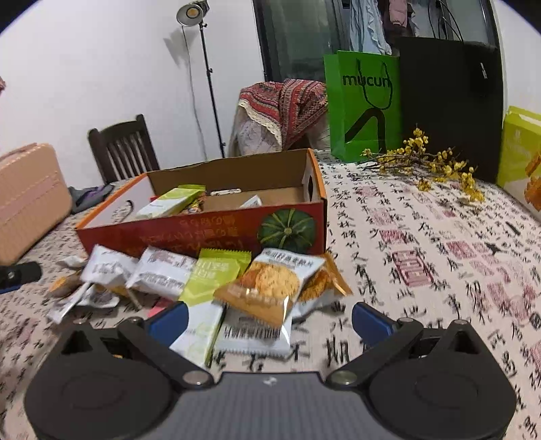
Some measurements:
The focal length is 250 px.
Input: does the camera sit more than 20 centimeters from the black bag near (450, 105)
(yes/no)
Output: Yes
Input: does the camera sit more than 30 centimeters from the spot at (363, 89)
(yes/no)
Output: Yes
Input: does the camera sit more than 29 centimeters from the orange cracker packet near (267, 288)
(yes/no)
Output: No
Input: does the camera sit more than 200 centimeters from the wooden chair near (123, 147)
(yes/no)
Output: No
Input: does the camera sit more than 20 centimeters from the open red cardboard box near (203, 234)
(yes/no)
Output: Yes
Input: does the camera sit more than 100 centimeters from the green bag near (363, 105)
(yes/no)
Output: No
